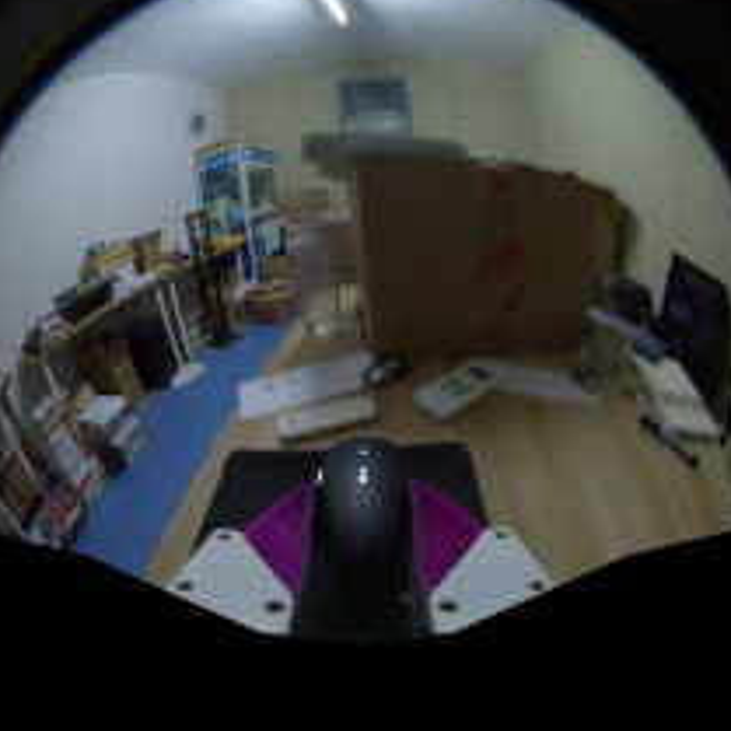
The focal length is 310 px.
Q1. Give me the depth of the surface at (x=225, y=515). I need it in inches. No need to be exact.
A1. 9 inches

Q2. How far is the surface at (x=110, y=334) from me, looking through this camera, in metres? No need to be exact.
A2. 1.61 metres

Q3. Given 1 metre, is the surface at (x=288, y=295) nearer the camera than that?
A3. No

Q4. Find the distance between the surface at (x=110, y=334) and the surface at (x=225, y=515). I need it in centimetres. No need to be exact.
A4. 222 centimetres

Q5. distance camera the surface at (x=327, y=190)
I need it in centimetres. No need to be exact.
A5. 321 centimetres

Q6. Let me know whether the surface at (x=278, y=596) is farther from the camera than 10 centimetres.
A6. No

